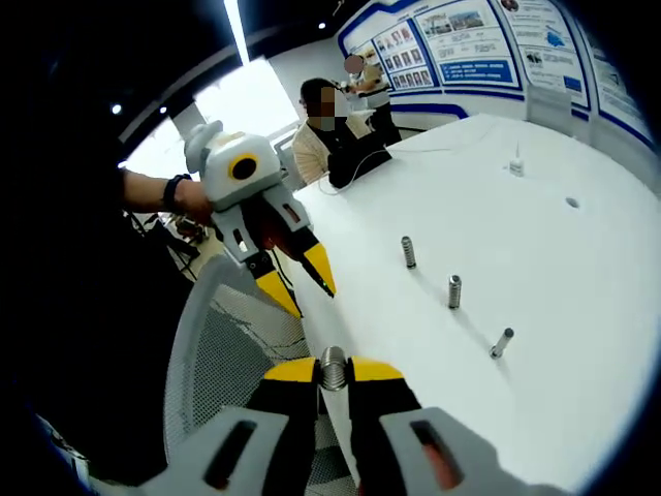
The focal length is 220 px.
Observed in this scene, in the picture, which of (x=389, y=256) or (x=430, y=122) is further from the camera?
(x=430, y=122)

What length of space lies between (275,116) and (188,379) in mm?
4419

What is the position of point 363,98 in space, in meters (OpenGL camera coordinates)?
(0.322, 1.761, -1.956)

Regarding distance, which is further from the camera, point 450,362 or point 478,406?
point 450,362

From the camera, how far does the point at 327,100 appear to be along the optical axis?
739mm

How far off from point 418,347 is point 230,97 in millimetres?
4672

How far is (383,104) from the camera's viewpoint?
193.6 centimetres

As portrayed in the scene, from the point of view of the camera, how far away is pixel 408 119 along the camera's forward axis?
3006 mm

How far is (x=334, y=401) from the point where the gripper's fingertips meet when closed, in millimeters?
155

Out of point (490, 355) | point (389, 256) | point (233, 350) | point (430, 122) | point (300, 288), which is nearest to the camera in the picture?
point (490, 355)

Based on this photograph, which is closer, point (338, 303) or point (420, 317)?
point (420, 317)

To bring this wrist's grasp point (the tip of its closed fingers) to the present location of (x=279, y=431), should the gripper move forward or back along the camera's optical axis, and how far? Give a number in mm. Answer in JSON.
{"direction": "back", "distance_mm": 80}

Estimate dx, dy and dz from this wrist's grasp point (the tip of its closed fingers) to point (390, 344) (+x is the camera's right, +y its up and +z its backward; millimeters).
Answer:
(68, -52, -129)

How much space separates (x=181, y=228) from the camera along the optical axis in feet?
9.72

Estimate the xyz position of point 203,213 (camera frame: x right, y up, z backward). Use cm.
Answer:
(-15.6, 5.1, -22.3)

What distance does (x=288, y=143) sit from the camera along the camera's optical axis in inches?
48.94

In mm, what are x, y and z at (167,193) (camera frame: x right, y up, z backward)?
(-231, 86, -227)

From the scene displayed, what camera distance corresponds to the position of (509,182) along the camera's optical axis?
36.0cm

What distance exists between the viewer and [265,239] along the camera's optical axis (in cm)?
23.1

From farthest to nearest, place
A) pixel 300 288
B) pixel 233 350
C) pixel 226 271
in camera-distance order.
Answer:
pixel 300 288, pixel 226 271, pixel 233 350

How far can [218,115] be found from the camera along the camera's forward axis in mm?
3110

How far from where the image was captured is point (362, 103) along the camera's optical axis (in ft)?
6.95

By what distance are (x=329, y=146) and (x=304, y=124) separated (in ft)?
0.61

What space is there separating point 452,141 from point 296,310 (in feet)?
2.57

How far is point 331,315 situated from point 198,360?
0.671ft

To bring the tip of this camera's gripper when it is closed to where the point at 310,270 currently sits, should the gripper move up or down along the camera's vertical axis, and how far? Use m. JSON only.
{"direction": "up", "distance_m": 0.049}

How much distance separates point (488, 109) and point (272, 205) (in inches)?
105.66
